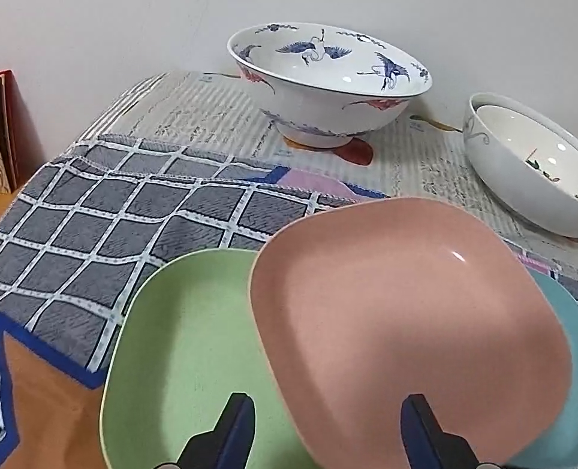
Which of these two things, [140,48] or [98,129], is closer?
[98,129]

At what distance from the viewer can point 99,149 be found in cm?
29.0

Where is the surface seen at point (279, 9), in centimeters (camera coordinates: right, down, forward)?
(-1.7, -26.0, 36.5)

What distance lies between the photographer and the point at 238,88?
396 millimetres

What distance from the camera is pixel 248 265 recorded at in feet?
0.658

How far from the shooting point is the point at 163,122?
332 mm

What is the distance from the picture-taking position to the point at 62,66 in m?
0.430

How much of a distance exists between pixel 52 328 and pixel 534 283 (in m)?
0.254

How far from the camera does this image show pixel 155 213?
0.786ft

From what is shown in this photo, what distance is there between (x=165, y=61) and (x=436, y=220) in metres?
0.399

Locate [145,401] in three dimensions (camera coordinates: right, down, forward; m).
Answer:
(-0.069, 0.074, 0.149)

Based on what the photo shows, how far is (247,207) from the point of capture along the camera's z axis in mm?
238

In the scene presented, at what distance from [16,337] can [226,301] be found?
12.2 centimetres

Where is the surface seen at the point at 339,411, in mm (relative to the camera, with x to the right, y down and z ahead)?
(21, 76, 145)

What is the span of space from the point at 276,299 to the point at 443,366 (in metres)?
0.086

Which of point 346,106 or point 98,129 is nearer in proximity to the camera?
point 346,106

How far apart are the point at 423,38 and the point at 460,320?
1.093 feet

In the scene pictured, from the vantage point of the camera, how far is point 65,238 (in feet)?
0.720

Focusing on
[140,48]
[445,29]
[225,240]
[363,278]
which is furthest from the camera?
[140,48]

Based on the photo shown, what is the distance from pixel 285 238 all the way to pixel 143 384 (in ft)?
0.320

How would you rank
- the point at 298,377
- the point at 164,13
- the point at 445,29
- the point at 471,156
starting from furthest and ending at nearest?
1. the point at 164,13
2. the point at 445,29
3. the point at 471,156
4. the point at 298,377

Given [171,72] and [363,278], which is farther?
[171,72]

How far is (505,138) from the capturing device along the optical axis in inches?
14.45
